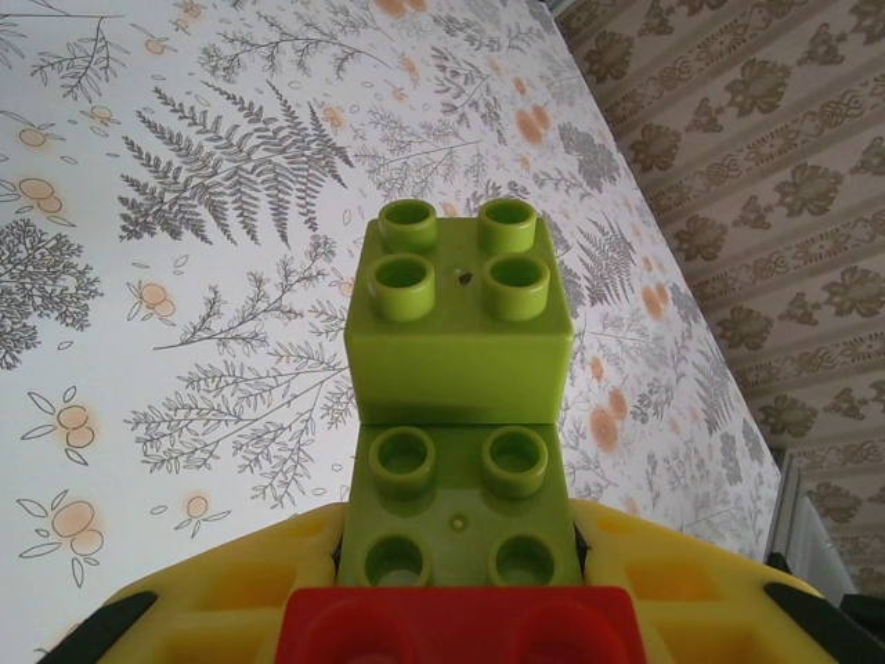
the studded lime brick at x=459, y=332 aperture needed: 3.1 cm.
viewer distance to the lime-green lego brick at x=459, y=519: 7.5 cm.
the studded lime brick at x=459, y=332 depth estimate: 7.3 cm.
